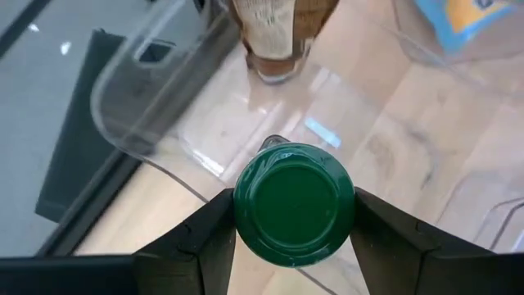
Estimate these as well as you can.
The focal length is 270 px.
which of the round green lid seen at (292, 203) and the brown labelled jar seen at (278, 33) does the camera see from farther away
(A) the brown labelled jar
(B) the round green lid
A
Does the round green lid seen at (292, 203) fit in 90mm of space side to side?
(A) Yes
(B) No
A
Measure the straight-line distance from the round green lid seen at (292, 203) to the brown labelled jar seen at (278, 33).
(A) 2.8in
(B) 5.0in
B
